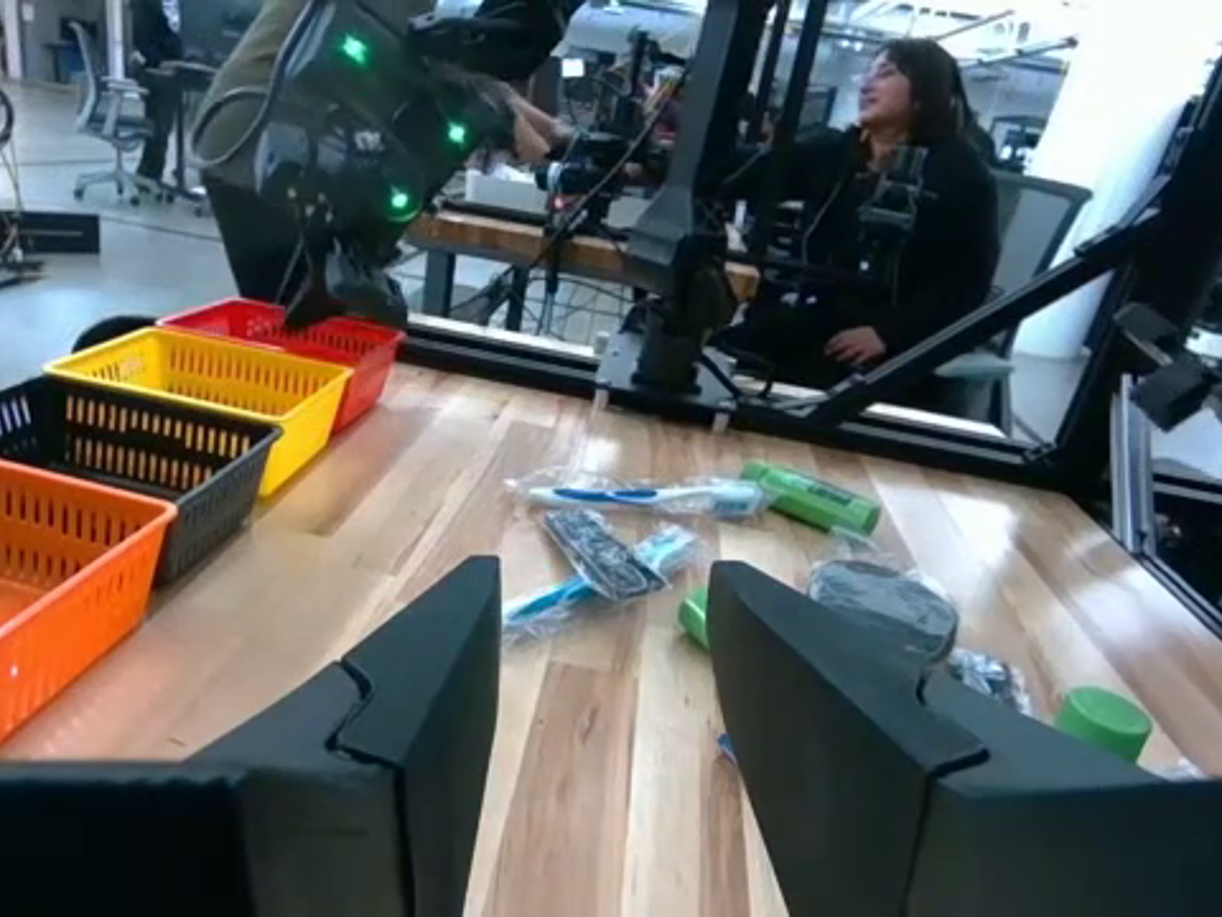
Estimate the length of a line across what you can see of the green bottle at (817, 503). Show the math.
Actual size ~ 10.0 cm
Opposite edges: (741, 474), (874, 525)
Size in the image = sqrt((874 - 741)**2 + (525 - 474)**2) = 142 px
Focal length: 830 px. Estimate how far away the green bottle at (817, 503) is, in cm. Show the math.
Depth = focal length * actual size / size in the image = 830 * 10.0 / 142 = 58.5 cm
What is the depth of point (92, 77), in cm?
429.5
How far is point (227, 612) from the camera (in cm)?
38.9
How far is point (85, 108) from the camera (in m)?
4.33
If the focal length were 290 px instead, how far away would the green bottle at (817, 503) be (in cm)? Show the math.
Depth = focal length * actual size / size in the image = 290 * 10.0 / 142 = 20.4 cm
